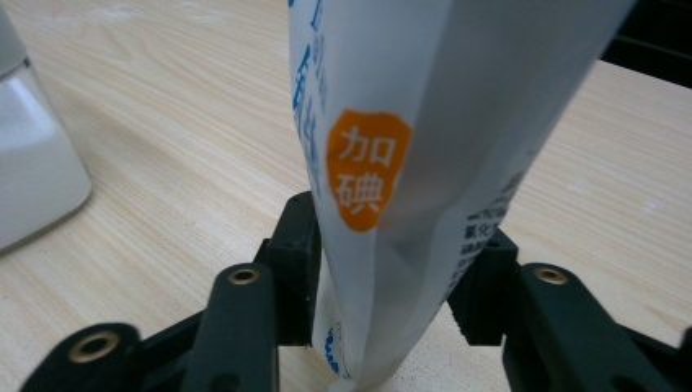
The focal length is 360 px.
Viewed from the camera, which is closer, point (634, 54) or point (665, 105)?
point (665, 105)

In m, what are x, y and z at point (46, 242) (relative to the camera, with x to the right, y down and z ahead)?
(-0.128, 0.020, 0.150)

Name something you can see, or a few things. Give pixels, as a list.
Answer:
- pouch [408, 164]

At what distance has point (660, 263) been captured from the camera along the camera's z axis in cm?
18.7

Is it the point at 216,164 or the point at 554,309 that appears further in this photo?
the point at 216,164

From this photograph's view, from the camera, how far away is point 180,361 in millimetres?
63

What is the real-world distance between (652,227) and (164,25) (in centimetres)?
39.9

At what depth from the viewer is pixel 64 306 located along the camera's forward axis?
13.3 cm

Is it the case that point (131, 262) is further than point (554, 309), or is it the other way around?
point (131, 262)

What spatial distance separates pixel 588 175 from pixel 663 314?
10.1 cm

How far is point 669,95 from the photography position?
1.159 ft

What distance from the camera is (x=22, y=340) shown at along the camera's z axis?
0.404 ft

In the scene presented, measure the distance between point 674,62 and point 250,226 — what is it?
1.459 m

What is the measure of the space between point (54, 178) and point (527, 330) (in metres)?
0.178

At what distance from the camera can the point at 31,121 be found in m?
0.133

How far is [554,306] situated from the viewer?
61 mm

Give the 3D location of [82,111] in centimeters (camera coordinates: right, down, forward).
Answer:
(-16.0, -5.1, 21.4)

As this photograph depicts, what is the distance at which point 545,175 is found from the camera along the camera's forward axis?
229 mm
